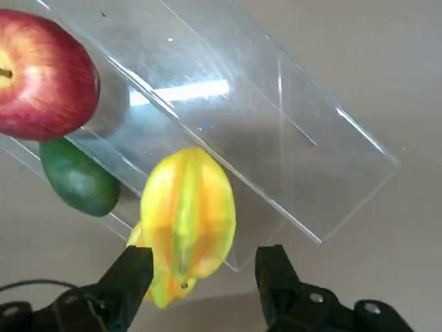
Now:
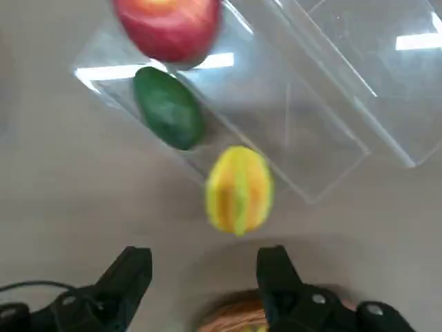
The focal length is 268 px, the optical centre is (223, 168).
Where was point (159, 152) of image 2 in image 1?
hidden
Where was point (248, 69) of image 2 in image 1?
[177, 123]
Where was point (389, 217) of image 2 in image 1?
[352, 269]
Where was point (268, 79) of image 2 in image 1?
[199, 131]
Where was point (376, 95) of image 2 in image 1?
[318, 141]
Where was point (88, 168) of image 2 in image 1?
[22, 230]
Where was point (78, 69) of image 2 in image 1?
hidden
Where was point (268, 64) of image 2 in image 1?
[198, 117]
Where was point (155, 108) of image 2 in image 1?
[59, 178]
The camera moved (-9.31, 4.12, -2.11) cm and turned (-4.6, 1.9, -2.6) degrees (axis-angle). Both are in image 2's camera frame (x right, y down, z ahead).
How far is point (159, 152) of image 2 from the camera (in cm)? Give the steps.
Same point in image 1: hidden, so can't triangulate
Estimated depth ≈ 35.9 cm
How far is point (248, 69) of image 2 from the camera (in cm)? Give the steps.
Same point in image 1: (177, 123)
Lens distortion: small
With the camera's turn undone = (177, 123) rotated by (4.6, -1.9, 2.6) degrees = (170, 98)
Parallax in x = 170 - 248 = -78 px
Pixels from centre = 170 - 223 = -53 px
Depth = (focal length · move right - pixels from centre · move ahead) / parallax = (268 · (-9.31) - (-53) · (-2.11)) / (-78) = (-2495.08 - 111.83) / (-78) = -2606.91 / (-78) = 33.4 cm
